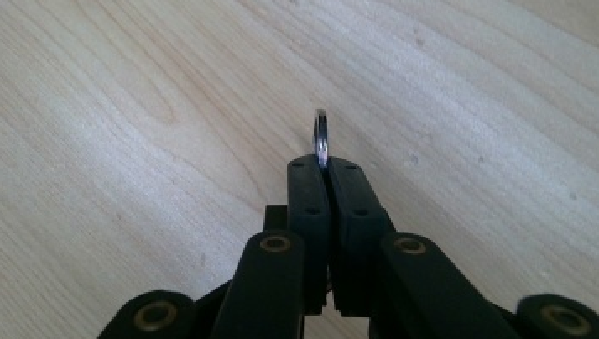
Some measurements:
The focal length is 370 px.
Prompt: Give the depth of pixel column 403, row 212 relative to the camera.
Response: Its depth is about 12.7 centimetres.

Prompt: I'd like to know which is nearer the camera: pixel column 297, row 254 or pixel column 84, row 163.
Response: Pixel column 297, row 254 is closer.

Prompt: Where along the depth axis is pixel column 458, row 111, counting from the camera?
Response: Close to 12.8 centimetres.

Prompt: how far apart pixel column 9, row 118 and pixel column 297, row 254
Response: Looks like 13.2 centimetres.

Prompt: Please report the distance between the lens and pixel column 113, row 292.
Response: 13.0 centimetres.

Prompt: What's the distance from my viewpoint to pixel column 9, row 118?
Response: About 13.4 centimetres.

